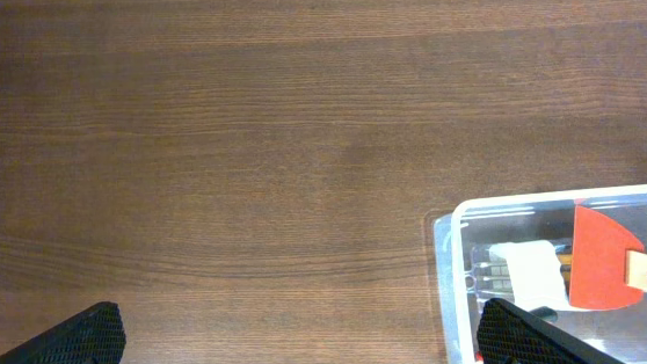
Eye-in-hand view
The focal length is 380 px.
Q1. What is the projected distance from the fingertips to the container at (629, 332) along the approach direction?
A1. Around 20.3 cm to go.

Q2. For alignment with the container, how should the TCP move sideways and vertically in the tool frame?
A2. Just 32.7 cm right and 22.3 cm down.

Q3. What's the sideways correction so the jaws line up with the orange scraper?
A3. Around 29.6 cm right.

Q4. How far forward of the tool tip is the orange scraper, along the tool axis?
A4. Estimated 21.1 cm.

